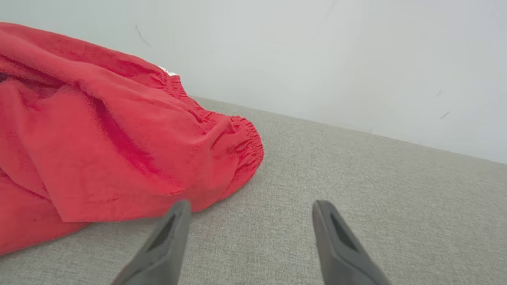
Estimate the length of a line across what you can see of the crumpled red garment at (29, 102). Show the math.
Real size: about 14.6 cm
Endpoints: (10, 23), (63, 236)
Apparent size = sqrt((63 - 10)^2 + (236 - 23)^2) = 219 px
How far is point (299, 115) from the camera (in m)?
0.571
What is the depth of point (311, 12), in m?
0.470
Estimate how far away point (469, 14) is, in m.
0.447
